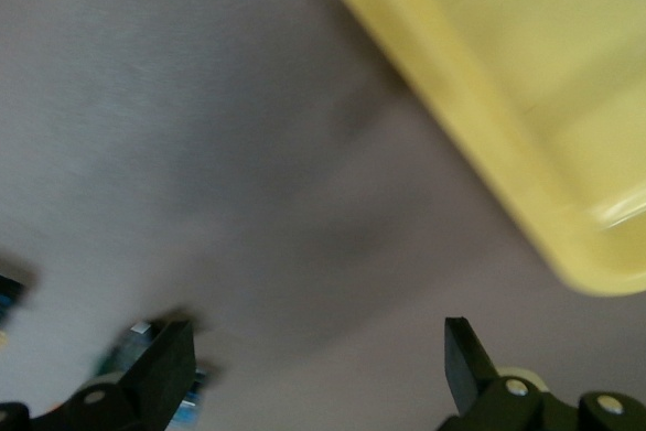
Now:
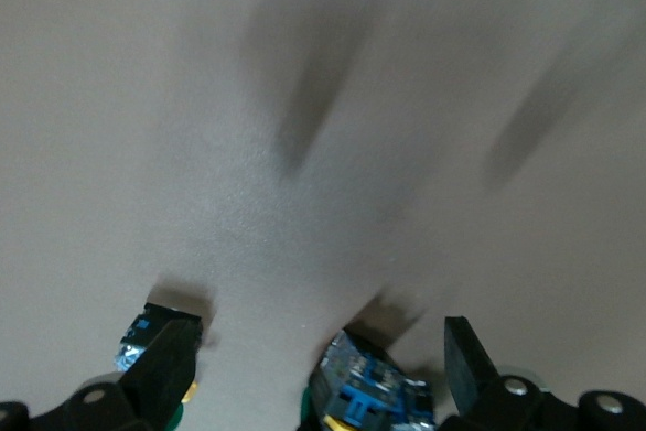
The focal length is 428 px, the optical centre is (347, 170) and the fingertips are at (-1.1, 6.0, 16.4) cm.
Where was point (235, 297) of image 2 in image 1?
[60, 278]
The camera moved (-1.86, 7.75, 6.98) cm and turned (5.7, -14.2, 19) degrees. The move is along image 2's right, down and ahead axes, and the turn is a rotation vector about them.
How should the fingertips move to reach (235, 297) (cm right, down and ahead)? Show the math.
Same point in image 1: (60, 278)
Lens distortion: small
Without the rotation = (60, 278) rotated by (-5.7, 14.2, -19) degrees = (236, 375)
Disparity in y = 375 - 297 = 78 px
Pixels from centre = 375 - 170 = 205 px
Depth = (focal length * move down - pixels from centre * move ahead) / disparity = (428 * 7.75 - 205 * 6.98) / 78 = (3317 - 1430.9) / 78 = 1886.1 / 78 = 24.2 cm
Right of the camera = (x - centre x) * depth / focal length = (235 - 347) * 24.2 / 428 = -6.3 cm
Down from the camera = (y - centre y) * depth / focal length = (297 - 170) * 24.2 / 428 = 7.2 cm
Offset = (right, down, depth) - fingertips = (-6.3, 7.2, 24.2) - (-1.1, 6.0, 16.4) = (-5.2, 1.2, 7.8) cm
Between the fingers? no
